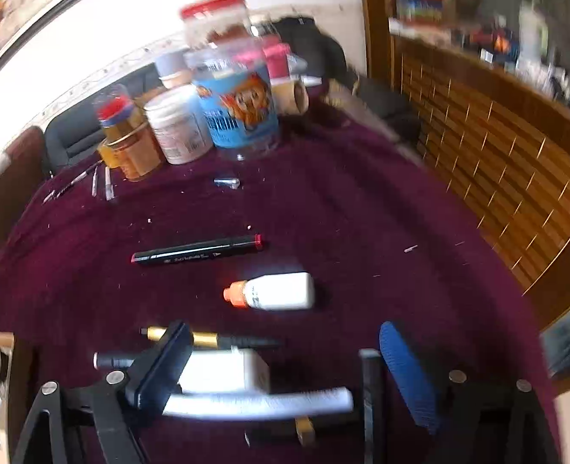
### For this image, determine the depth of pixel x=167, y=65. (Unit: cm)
35.9 cm

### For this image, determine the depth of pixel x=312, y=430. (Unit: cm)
12.1 cm

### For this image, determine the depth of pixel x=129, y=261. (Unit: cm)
26.2 cm

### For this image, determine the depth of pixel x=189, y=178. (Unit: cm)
34.6 cm

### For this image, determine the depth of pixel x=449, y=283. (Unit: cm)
18.8 cm

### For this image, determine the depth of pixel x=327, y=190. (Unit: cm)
28.2 cm

